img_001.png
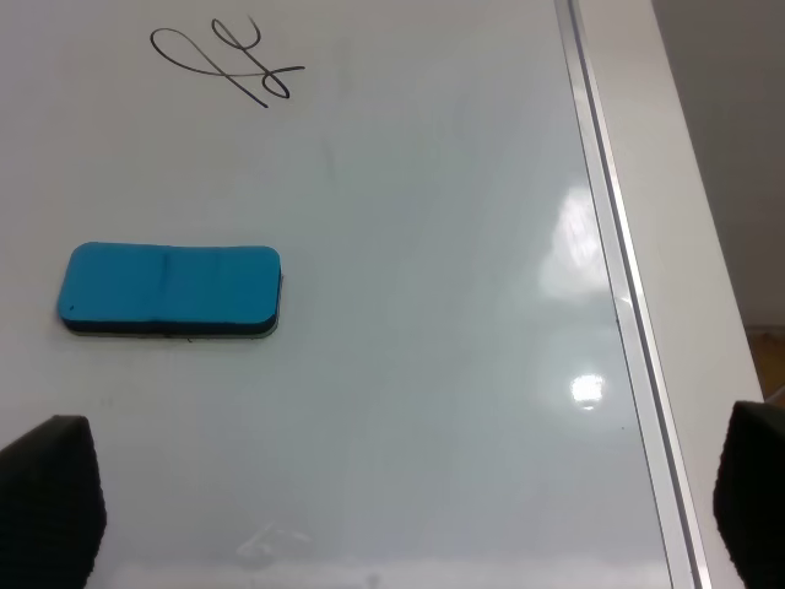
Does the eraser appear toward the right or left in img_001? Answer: left
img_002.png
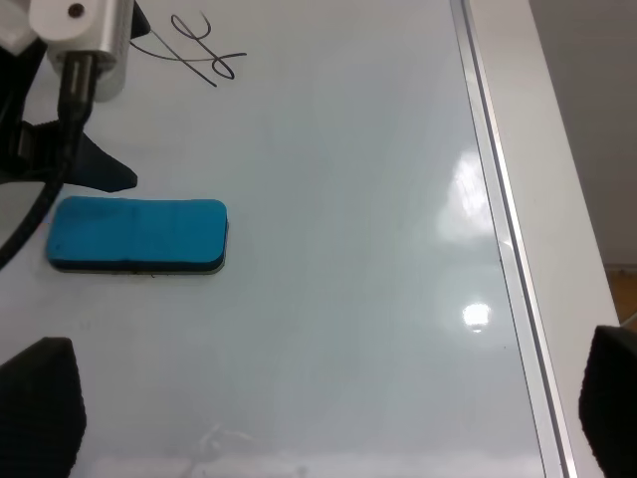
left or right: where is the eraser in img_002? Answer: left
